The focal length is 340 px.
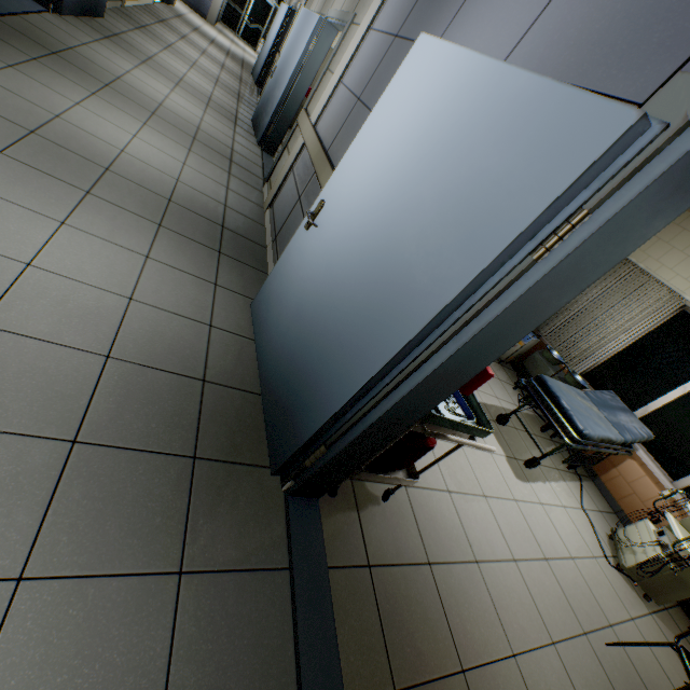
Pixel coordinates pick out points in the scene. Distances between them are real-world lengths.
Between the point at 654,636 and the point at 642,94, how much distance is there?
14.8 ft

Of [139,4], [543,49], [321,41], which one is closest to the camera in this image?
[543,49]

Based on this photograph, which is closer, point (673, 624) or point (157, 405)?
point (157, 405)

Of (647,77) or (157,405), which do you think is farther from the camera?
(157,405)

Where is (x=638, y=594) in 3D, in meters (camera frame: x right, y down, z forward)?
(3.00, 2.55, 3.52)

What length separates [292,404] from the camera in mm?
1890

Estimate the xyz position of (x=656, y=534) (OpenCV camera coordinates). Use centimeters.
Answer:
(324, 197, 359)

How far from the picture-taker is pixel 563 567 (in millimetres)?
3031

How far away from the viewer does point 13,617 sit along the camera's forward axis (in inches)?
41.9

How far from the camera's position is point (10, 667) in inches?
39.4

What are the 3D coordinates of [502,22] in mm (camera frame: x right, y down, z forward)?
(752, -1538, 1644)

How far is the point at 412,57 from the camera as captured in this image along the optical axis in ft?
5.94

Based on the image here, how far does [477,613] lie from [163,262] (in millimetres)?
3171

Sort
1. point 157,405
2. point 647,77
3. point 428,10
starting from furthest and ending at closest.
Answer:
point 428,10 > point 157,405 > point 647,77

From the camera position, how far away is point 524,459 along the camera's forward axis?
404 centimetres

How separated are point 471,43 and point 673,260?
5.17m

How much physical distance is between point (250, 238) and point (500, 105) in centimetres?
286

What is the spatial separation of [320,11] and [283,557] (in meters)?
7.67

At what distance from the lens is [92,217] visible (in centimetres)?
244

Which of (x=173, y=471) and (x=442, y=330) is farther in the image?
(x=173, y=471)

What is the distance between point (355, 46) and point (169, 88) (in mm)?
3582

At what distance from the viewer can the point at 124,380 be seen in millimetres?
1781

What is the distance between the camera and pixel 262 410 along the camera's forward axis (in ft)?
7.19
